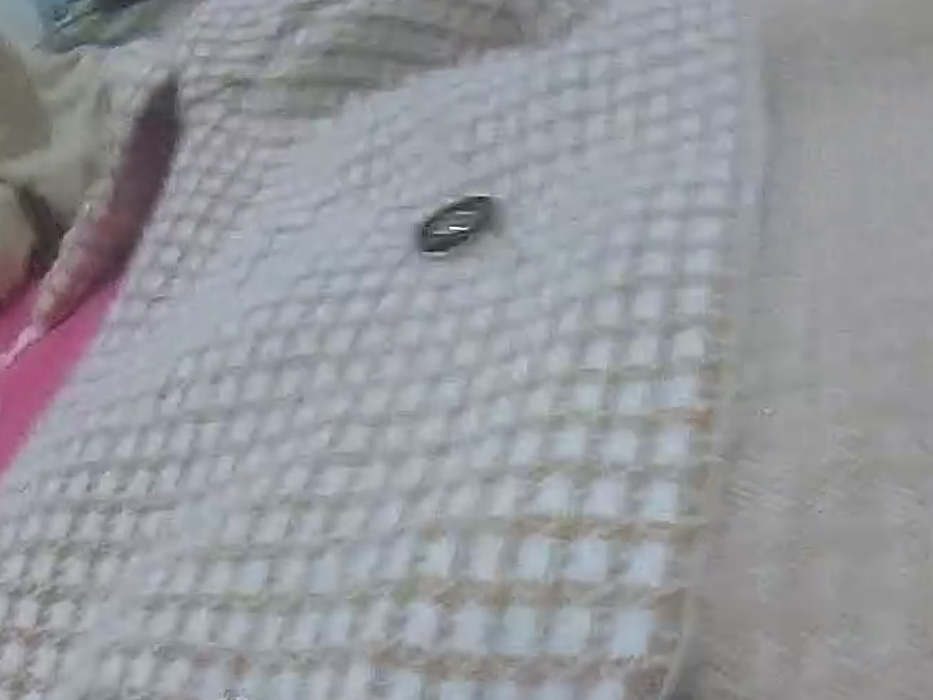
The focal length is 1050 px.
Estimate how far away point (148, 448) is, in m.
0.29
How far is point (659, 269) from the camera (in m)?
0.24
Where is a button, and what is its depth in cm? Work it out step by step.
Pixel: (466, 217)
Opposite edges: (418, 243), (495, 204)
Span in pixels = sqrt((495 - 418)^2 + (243 - 204)^2) = 86 px
Real span ≈ 2.6 cm
Depth = focal length * real span / span in pixels = 1050 * 2.6 / 86 = 31.7 cm
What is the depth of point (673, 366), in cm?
21.4
